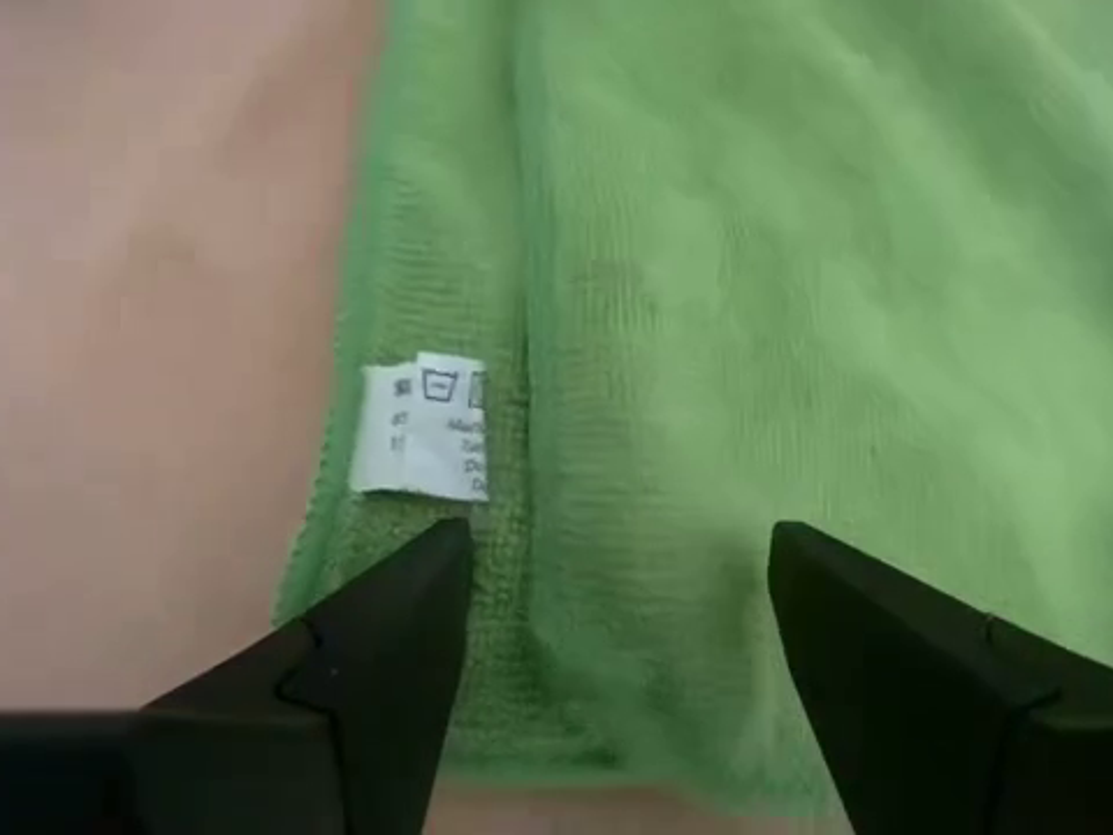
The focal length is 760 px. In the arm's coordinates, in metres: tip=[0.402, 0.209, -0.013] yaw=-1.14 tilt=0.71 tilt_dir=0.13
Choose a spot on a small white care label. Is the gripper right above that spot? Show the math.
Small white care label: pixel (425, 430)
Spot straight below the gripper: (631, 549)
Gap right in the image ≈ -0.030 m
Gap up in the image ≈ 0.016 m
Image right, in the arm's axes = (cos(yaw), sin(yaw)) = (cos(-1.14), sin(-1.14)) = (0.418, -0.909)
Image up, in the arm's axes = (-sin(yaw), cos(yaw)) = (0.909, 0.418)
Move = gap right * image right + gap up * image up = -0.030 * (0.418, -0.909) + 0.016 * (0.909, 0.418) = (0.002, 0.034) m
Goal = tip + move = (0.402, 0.209) + (0.002, 0.034) = (0.404, 0.243) m
Distance to move = sqrt(0.002^2 + 0.034^2) = 0.034 m
Lined up (within 0.02 m)? 0.034 >= 0.02, so no
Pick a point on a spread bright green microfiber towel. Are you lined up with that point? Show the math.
Spread bright green microfiber towel: pixel (842, 325)
Spot straight below the gripper: (631, 549)
Gap right in the image ≈ 0.040 m
Gap up in the image ≈ 0.040 m
Image right, in the arm's axes = (cos(yaw), sin(yaw)) = (cos(-1.14), sin(-1.14)) = (0.418, -0.909)
Image up, in the arm's axes = (-sin(yaw), cos(yaw)) = (0.909, 0.418)
Move = gap right * image right + gap up * image up = 0.040 * (0.418, -0.909) + 0.040 * (0.909, 0.418) = (0.053, -0.020) m
Goal = tip + move = (0.402, 0.209) + (0.053, -0.020) = (0.455, 0.189) m
Distance to move = sqrt(0.053^2 + (-0.020)^2) = 0.057 m
Lined up (within 0.02 m)? 0.057 >= 0.02, so no
